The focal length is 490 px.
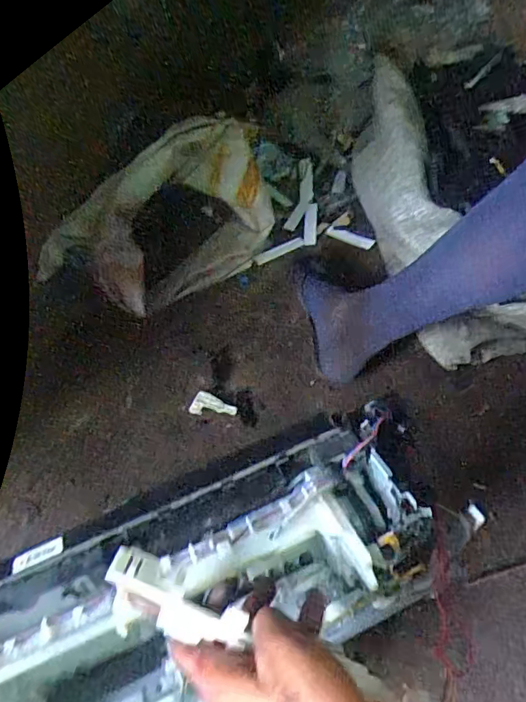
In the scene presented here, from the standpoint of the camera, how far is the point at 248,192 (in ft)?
2.97

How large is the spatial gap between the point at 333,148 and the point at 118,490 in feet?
2.63

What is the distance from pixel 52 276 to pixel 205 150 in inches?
13.43

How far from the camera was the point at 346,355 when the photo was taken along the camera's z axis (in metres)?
0.76

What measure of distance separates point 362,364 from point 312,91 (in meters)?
0.60

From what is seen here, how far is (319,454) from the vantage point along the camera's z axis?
367mm

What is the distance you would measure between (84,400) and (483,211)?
63.6 cm

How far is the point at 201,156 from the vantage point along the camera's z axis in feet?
2.83

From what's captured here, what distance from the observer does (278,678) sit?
0.25 m

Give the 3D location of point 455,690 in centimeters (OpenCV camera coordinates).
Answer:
(21.3, 37.5, 54.1)

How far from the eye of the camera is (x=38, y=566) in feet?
1.09

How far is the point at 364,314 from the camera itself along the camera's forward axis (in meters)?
0.73

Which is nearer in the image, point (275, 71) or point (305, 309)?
point (305, 309)

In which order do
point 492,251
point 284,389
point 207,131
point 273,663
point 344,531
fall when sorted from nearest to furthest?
1. point 273,663
2. point 344,531
3. point 492,251
4. point 284,389
5. point 207,131

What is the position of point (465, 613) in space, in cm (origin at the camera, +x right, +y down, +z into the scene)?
(24.0, 31.1, 58.0)

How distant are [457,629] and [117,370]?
59.8 centimetres

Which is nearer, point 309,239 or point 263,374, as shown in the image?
point 263,374

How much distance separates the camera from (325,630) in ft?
1.23

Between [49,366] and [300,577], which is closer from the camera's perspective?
[300,577]

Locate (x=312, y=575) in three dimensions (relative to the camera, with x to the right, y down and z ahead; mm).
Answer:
(39, 176, 383)

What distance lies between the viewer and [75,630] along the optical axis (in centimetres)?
31.8

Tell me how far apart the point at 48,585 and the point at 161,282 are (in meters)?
0.60

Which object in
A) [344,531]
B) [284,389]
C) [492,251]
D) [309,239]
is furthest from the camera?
[309,239]
